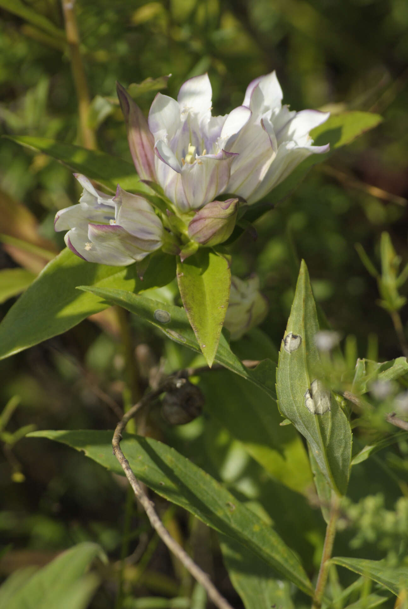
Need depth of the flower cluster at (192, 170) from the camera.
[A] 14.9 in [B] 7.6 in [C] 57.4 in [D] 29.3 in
B

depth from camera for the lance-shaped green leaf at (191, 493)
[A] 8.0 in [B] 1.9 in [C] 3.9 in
A

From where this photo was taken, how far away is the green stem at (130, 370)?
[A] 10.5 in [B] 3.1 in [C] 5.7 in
A

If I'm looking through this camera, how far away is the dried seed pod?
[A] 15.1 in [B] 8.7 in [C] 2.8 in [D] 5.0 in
B

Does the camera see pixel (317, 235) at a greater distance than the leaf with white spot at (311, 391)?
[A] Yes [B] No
A

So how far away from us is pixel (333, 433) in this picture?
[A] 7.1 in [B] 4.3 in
A

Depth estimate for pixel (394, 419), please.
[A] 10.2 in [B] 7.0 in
B

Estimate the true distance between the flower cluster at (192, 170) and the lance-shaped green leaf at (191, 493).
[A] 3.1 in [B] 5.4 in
A

